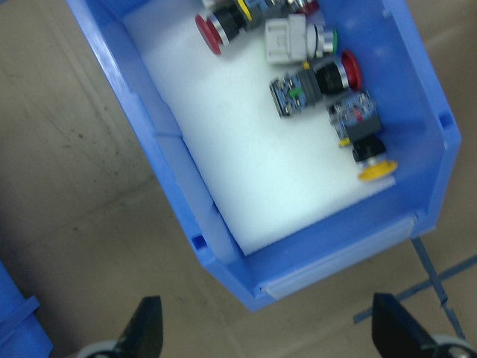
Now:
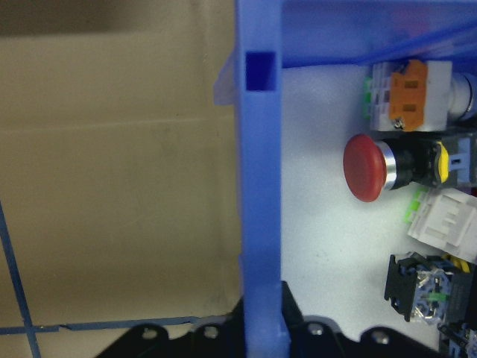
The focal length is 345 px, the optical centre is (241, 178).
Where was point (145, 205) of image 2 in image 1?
out of view
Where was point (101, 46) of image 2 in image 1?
out of view
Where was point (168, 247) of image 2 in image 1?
out of view
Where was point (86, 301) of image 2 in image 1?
out of view
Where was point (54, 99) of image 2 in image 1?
out of view
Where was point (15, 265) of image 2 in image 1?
out of view
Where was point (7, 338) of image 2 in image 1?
out of view
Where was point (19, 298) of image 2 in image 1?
out of view
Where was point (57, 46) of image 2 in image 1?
out of view
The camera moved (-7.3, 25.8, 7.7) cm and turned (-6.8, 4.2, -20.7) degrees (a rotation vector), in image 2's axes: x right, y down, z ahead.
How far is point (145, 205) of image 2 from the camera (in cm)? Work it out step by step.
Same point in image 1: out of view, so can't triangulate
Estimated depth ≈ 36.8 cm
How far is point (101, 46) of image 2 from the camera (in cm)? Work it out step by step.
Same point in image 1: out of view, so can't triangulate
Estimated depth ≈ 32.9 cm
